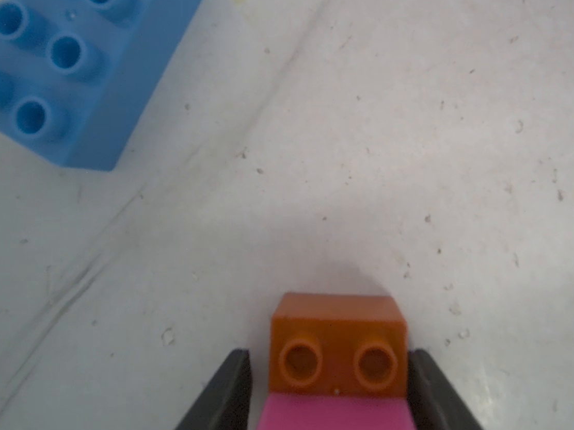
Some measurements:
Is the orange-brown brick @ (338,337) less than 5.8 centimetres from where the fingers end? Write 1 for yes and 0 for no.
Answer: 1
